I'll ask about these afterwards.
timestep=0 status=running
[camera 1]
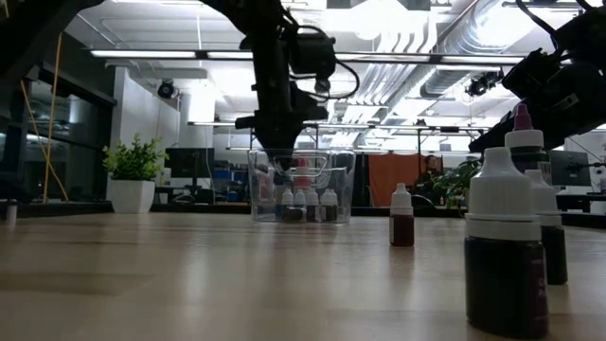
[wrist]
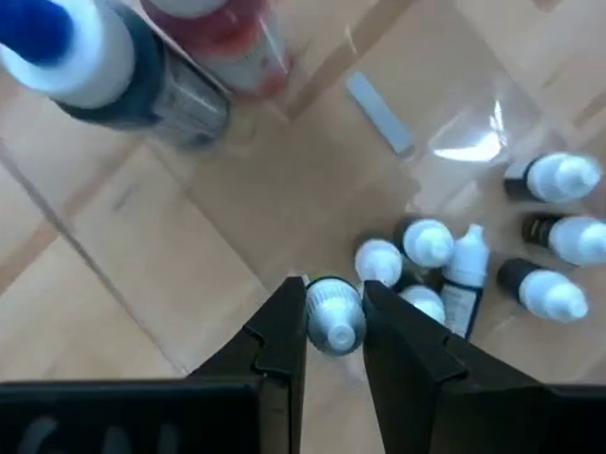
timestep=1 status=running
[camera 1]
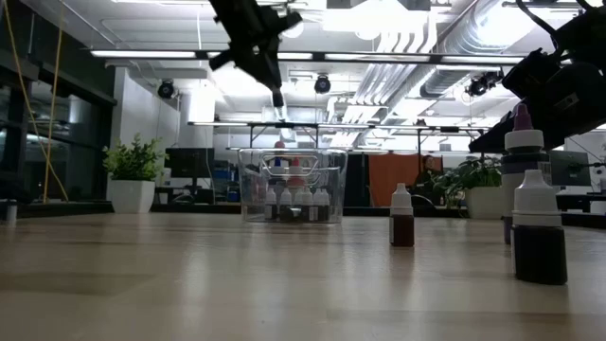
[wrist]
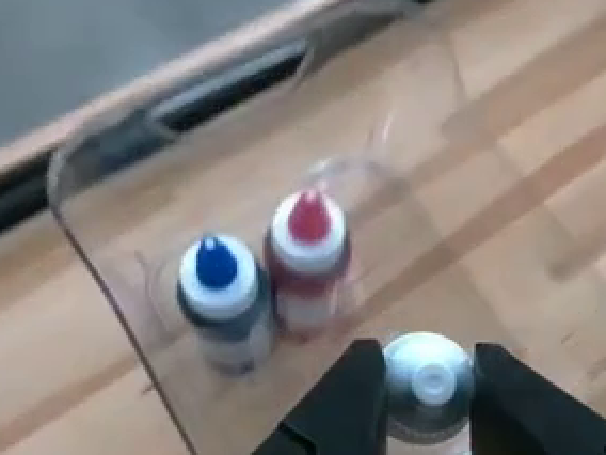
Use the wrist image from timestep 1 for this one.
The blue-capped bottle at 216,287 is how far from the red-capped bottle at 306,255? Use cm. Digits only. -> 3.7
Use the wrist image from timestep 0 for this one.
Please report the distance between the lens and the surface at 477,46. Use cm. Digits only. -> 18.1
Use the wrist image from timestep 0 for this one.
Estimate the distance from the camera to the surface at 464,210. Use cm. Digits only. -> 18.8
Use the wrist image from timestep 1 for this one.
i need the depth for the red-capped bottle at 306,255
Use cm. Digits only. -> 26.5
